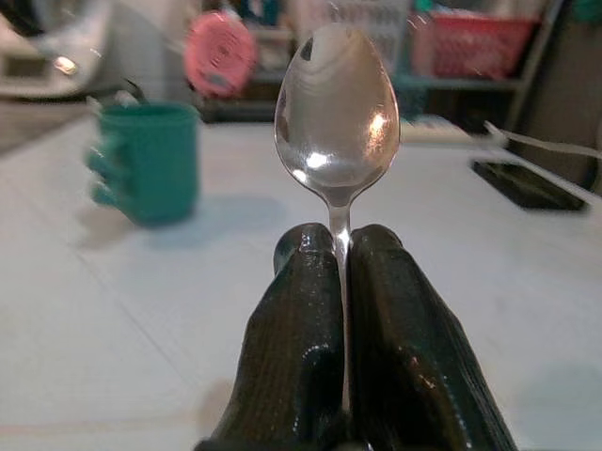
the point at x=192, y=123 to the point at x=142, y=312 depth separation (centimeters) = 6
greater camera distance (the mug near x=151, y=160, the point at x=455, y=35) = point at x=455, y=35
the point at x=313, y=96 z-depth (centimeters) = 12
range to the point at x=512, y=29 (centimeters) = 79
